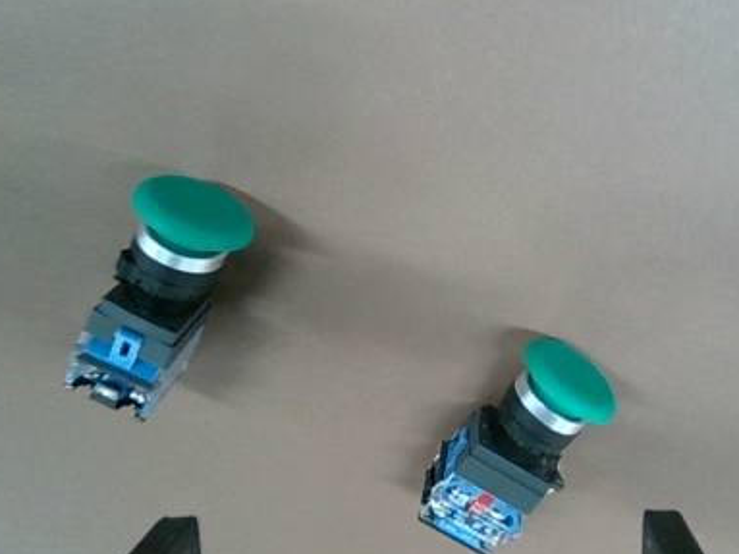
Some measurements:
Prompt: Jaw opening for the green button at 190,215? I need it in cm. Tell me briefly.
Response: The real width of the green button at 190,215 is roughly 3.7 cm.

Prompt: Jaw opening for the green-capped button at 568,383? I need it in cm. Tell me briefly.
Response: The real width of the green-capped button at 568,383 is roughly 3.8 cm.

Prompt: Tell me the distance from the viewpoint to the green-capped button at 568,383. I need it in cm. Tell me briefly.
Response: The green-capped button at 568,383 is at a depth of 25.6 cm.

